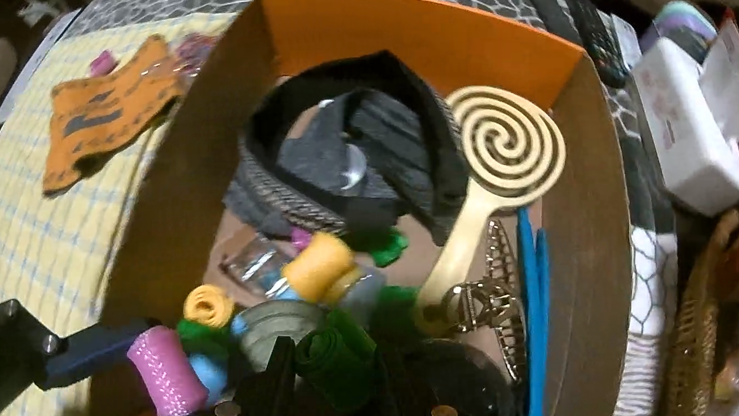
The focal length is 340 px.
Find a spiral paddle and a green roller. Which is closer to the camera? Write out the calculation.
Spiral paddle: at (503, 146), depth ≈ 19.9 cm
Green roller: at (336, 356), depth ≈ 10.6 cm
Compare the depths: 10.6 < 19.9
Closer: green roller
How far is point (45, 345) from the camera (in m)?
0.094
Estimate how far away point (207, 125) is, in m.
0.189
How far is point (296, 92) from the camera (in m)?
0.235
